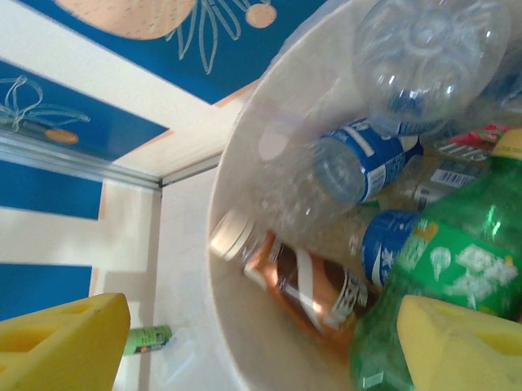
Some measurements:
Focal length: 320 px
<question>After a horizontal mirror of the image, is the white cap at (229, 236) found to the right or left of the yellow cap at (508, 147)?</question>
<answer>right</answer>
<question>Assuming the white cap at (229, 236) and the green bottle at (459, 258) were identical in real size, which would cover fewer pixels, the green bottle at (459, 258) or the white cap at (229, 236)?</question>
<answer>the white cap</answer>
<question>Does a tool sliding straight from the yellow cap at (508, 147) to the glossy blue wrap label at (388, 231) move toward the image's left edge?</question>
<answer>yes</answer>
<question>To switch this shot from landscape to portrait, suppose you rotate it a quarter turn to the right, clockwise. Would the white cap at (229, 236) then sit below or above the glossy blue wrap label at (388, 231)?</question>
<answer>above</answer>
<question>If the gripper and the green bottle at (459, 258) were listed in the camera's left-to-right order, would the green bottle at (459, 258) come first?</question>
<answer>no</answer>
